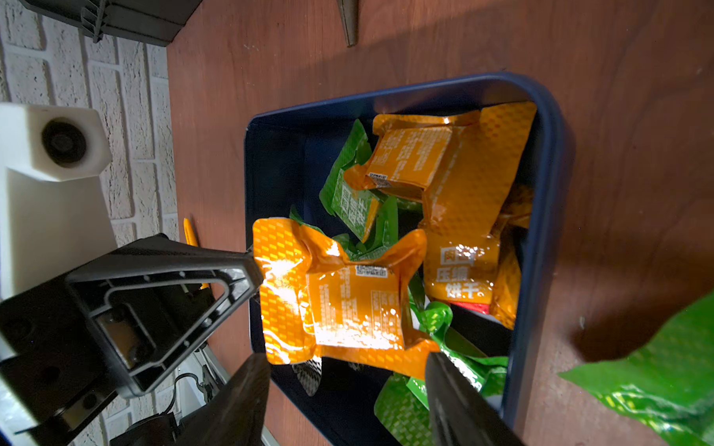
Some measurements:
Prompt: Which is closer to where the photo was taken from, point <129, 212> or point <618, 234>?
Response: point <618, 234>

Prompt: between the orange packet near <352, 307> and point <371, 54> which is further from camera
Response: point <371, 54>

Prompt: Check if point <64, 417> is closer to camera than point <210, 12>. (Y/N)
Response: Y

